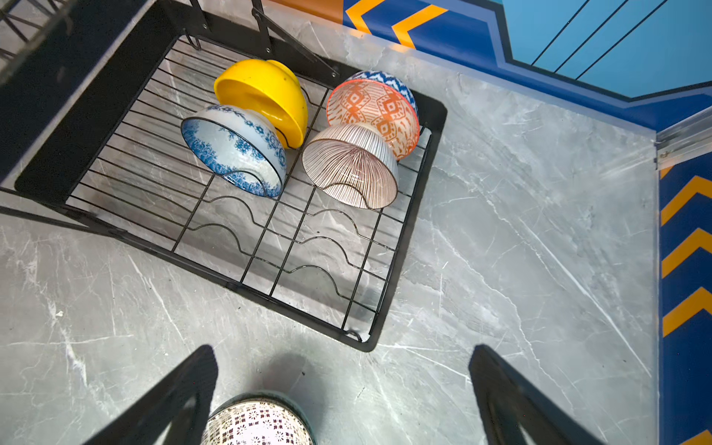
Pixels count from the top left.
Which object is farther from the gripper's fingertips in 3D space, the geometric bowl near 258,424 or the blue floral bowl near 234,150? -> the blue floral bowl
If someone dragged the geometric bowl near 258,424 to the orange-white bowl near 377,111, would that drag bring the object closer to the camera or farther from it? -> farther
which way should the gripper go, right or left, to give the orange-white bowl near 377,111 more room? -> left
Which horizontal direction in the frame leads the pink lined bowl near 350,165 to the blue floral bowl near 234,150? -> left
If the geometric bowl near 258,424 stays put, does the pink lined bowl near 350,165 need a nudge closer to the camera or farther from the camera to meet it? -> closer
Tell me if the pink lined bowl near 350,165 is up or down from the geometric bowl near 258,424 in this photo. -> up
